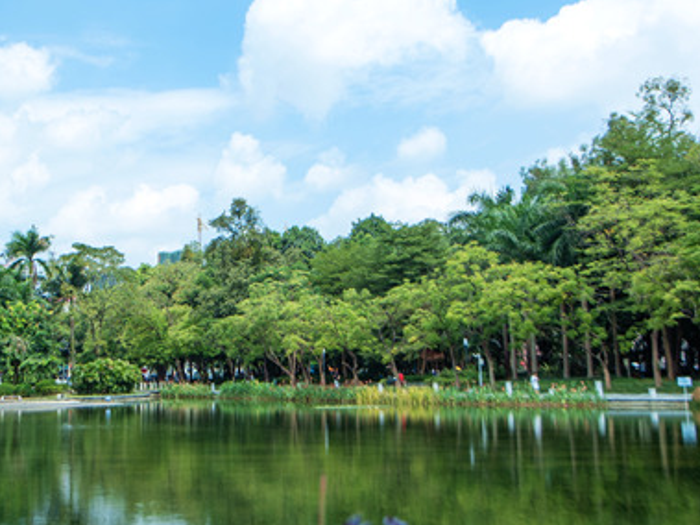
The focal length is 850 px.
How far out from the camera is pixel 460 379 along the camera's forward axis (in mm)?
41886

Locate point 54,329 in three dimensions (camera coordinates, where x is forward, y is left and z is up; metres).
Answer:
(46.97, 17.04, -3.93)

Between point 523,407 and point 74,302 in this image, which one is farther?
point 74,302

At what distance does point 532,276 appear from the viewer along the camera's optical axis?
37.8 metres

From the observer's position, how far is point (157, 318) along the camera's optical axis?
2005 inches

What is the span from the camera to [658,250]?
119 feet

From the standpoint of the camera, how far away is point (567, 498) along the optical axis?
1131cm

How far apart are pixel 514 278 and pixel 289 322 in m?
10.7

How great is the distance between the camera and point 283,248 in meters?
74.0

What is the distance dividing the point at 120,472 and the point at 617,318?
3411 cm

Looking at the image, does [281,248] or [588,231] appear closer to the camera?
[588,231]

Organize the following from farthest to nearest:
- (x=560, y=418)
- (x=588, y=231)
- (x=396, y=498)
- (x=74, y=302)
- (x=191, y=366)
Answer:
(x=191, y=366)
(x=74, y=302)
(x=588, y=231)
(x=560, y=418)
(x=396, y=498)

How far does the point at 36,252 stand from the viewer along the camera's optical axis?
4949cm

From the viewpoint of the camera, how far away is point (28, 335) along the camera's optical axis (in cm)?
4450

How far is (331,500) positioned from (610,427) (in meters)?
13.7

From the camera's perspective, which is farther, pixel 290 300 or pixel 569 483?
pixel 290 300

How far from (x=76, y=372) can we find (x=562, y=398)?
26982 mm

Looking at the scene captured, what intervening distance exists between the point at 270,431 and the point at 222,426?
2936 mm

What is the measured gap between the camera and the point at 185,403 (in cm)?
4158

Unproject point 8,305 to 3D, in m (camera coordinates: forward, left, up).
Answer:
(48.28, 20.42, -2.63)

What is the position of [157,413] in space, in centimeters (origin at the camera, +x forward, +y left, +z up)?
(3301, 767, -604)

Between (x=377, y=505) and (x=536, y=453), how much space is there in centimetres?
704

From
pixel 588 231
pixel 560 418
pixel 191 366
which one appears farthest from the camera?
pixel 191 366
